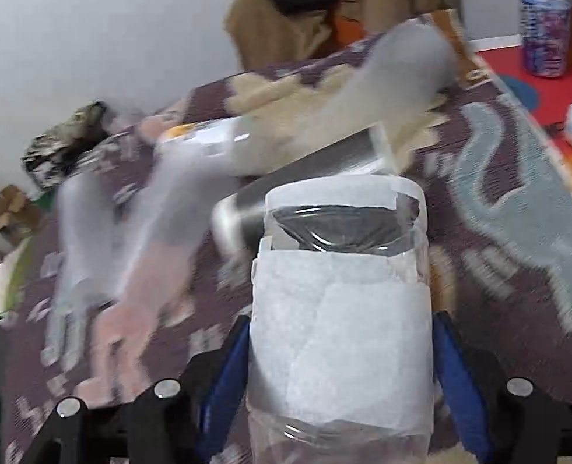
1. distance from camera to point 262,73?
18.2 in
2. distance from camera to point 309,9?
31.8 in
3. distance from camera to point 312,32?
32.8 in
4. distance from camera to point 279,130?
15.8 in
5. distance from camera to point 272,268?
4.6 in
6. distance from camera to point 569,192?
9.0 in
